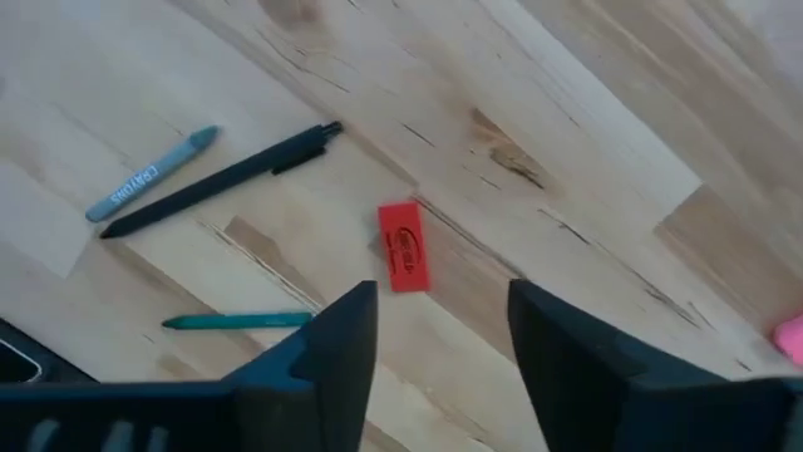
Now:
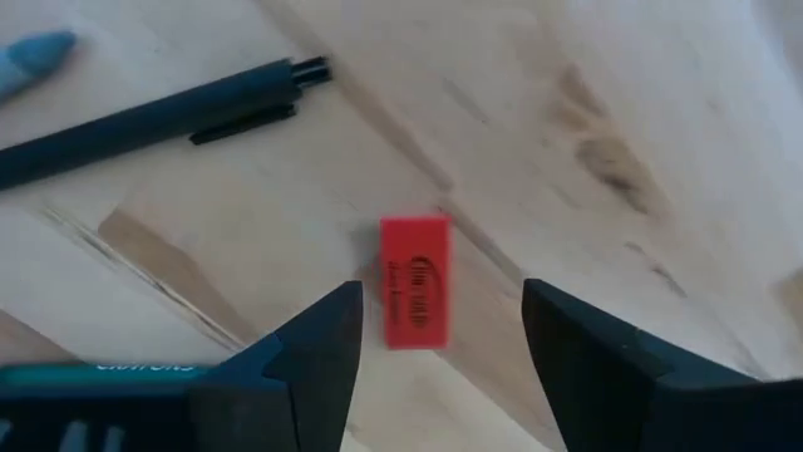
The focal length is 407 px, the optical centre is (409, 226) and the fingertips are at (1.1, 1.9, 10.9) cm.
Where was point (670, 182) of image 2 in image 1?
[554, 167]
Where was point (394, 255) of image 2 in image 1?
[388, 228]
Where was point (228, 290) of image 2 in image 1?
[297, 261]
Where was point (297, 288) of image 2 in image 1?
[336, 257]
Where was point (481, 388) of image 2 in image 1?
[460, 320]
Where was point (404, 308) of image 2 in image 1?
[399, 261]
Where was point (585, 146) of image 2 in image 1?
[494, 151]
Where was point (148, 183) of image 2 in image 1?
[252, 199]
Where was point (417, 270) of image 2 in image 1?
[403, 235]
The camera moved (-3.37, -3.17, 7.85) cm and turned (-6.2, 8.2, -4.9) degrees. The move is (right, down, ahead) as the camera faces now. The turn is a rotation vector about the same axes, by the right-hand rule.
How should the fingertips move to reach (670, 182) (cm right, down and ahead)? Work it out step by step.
In image 1: (554, 167)
Lens distortion: small
With the camera's turn undone = (554, 167) rotated by (6.2, -8.2, 4.9) degrees = (500, 134)
Disparity in x = 500 - 670 = -170 px
Pixels from centre = 500 - 409 = 91 px
Depth = (focal length * move right - pixels from centre * move ahead) / disparity = (407 * (-3.37) - 91 * 7.85) / (-170) = (-1371.59 - 714.35) / (-170) = -2085.94 / (-170) = 12.3 cm
Right of the camera = (x - centre x) * depth / focal length = (670 - 409) * 12.3 / 407 = 7.9 cm
Down from the camera = (y - centre y) * depth / focal length = (182 - 226) * 12.3 / 407 = -1.3 cm
Offset = (right, down, depth) - fingertips = (7.9, -1.3, 12.3) - (1.1, 1.9, 10.9) = (6.8, -3.2, 1.4) cm
Between the fingers? no
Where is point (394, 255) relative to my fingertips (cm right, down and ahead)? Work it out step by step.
In image 1: (388, 228)
Lens distortion: small
With the camera's turn undone = (388, 228) rotated by (6.2, -8.2, 4.9) degrees = (330, 179)
Disparity in y = 179 - 255 = -76 px
Pixels from centre = 179 - 226 = -47 px
Depth = (focal length * move down - pixels from centre * move ahead) / disparity = (407 * (-3.17) - (-47) * 7.85) / (-76) = (-1290.19 - (-368.95)) / (-76) = -921.24 / (-76) = 12.1 cm
Right of the camera = (x - centre x) * depth / focal length = (394 - 409) * 12.1 / 407 = -0.4 cm
Down from the camera = (y - centre y) * depth / focal length = (255 - 226) * 12.1 / 407 = 0.9 cm
Offset = (right, down, depth) - fingertips = (-0.4, 0.9, 12.1) - (1.1, 1.9, 10.9) = (-1.5, -1.0, 1.2) cm
Between the fingers? maybe
